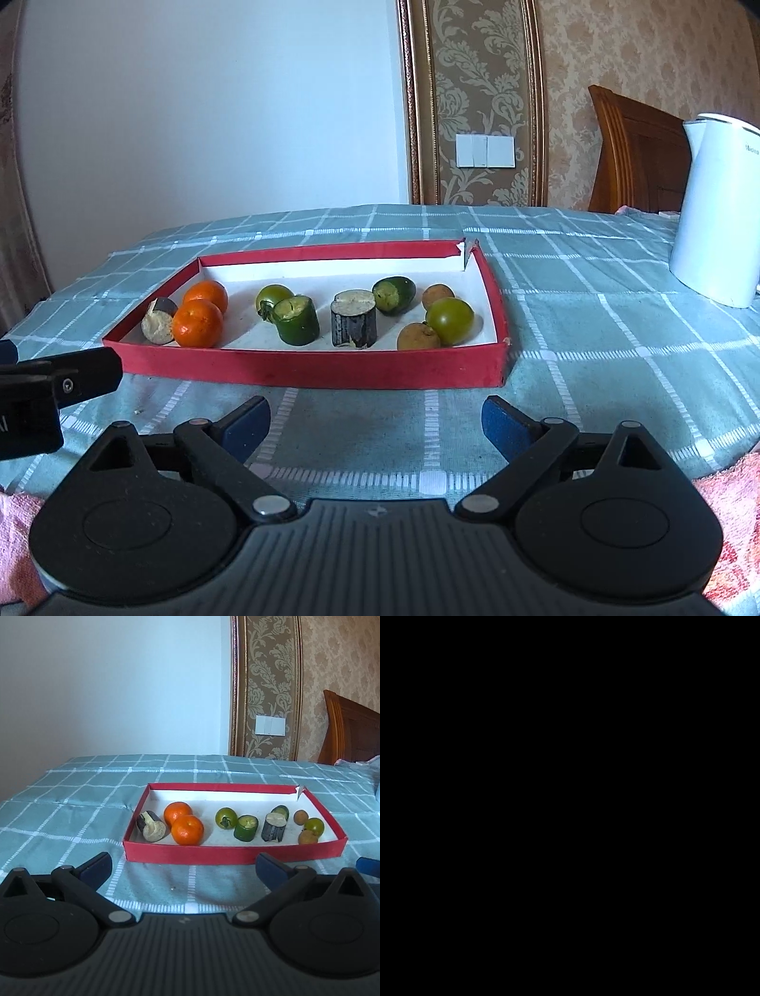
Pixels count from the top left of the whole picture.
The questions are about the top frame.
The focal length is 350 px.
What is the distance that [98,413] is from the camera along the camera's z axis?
0.202 m

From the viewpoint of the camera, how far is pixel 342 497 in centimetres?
15.4

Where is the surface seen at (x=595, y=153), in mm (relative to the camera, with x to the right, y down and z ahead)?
(728, -541, 923)

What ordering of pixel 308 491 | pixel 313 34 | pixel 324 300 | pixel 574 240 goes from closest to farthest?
pixel 308 491 < pixel 324 300 < pixel 574 240 < pixel 313 34

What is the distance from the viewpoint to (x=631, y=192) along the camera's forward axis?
2.771 feet

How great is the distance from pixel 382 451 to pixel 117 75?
3.766ft

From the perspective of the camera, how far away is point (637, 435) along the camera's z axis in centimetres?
7.1

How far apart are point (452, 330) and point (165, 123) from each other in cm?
96.0

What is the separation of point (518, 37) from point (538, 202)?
499 millimetres

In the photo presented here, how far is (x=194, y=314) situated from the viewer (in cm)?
25.5

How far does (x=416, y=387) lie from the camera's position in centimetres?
21.6

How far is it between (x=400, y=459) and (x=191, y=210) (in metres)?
0.945

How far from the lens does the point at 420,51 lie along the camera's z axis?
2.232ft

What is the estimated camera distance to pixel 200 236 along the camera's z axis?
61.0 centimetres

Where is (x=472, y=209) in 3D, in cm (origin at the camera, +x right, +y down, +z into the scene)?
(17.7, -19.7, 61.8)

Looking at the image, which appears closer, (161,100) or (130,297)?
(130,297)

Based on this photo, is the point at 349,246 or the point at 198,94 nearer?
the point at 349,246
